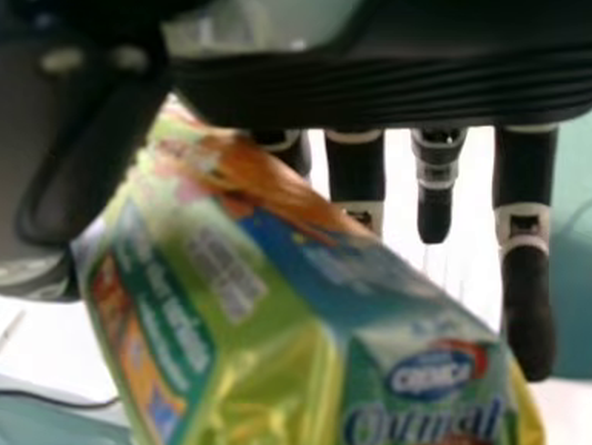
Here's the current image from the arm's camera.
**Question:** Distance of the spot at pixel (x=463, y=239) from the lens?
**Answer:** 0.585 m

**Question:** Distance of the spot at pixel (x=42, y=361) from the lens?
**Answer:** 0.655 m

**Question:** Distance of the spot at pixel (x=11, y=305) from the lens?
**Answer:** 0.742 m

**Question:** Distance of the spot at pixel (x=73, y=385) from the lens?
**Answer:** 0.615 m

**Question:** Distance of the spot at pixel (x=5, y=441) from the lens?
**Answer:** 0.494 m

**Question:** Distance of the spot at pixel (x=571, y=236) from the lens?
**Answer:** 0.544 m

